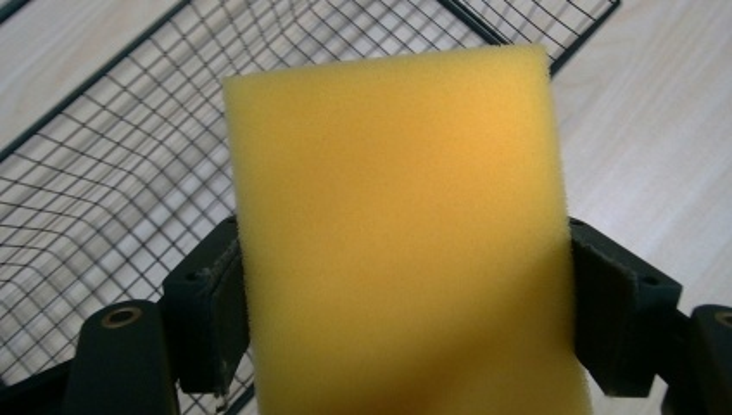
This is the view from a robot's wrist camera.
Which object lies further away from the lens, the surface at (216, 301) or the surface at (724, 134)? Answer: surface at (724, 134)
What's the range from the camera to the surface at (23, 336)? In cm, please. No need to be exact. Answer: 22
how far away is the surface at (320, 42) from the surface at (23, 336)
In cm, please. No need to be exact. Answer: 25
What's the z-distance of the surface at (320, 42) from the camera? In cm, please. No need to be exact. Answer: 25
